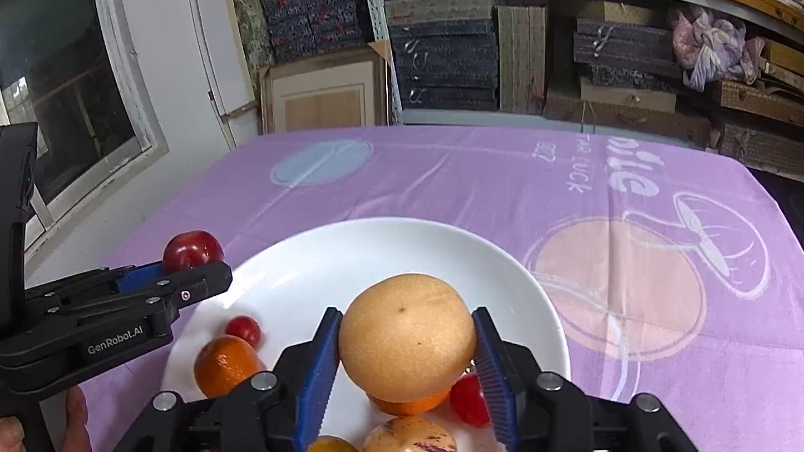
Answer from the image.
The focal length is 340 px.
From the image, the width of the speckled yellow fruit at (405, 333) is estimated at 4 centimetres.
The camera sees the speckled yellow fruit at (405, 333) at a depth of 10 centimetres.
